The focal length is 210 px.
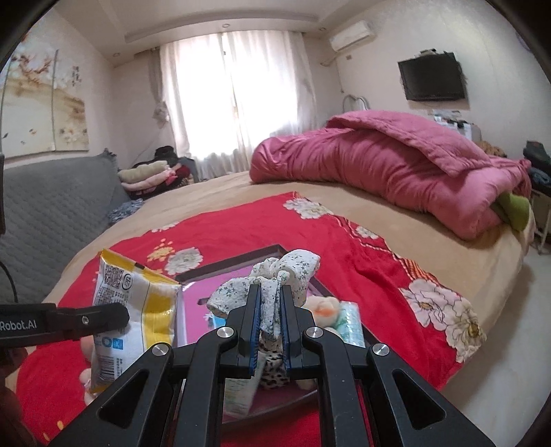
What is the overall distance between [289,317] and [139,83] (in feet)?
11.29

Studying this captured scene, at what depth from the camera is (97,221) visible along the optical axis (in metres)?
1.05

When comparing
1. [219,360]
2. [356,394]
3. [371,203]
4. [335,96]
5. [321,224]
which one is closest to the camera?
[356,394]

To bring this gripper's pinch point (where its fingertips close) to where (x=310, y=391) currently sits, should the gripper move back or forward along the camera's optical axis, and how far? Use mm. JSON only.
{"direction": "forward", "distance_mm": 44}

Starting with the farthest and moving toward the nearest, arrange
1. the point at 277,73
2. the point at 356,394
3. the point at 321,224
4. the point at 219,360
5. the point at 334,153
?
the point at 277,73
the point at 334,153
the point at 321,224
the point at 219,360
the point at 356,394

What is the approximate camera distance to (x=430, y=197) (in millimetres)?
417

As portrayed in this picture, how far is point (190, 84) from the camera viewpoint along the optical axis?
2169mm

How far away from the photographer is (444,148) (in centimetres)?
36.0

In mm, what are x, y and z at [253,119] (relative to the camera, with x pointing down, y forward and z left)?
(-1629, 2650, 258)

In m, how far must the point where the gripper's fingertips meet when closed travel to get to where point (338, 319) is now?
0.12

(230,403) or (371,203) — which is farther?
(371,203)

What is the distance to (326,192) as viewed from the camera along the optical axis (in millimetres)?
842

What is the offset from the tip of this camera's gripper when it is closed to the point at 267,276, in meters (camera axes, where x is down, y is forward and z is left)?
(-0.009, 0.010, 0.004)

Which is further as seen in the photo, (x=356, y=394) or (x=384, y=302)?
(x=384, y=302)

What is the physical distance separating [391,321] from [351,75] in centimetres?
351.7

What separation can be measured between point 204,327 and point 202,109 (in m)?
2.87

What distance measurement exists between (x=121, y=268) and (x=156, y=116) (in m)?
3.07

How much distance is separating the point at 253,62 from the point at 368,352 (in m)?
3.40

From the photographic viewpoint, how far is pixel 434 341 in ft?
0.65

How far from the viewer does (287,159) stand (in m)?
1.09

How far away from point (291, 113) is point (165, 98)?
5.986ft

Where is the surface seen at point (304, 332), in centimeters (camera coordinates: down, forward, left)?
(3.9, 7.9, -1.3)

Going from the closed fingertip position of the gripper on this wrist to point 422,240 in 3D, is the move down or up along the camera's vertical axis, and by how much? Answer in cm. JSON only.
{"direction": "up", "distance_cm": 2.6}

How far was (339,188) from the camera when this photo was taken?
2.843ft

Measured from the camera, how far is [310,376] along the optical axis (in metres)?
0.07

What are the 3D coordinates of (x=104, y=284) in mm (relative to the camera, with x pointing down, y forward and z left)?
(35, 115, 120)

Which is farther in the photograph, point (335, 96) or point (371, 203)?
point (335, 96)
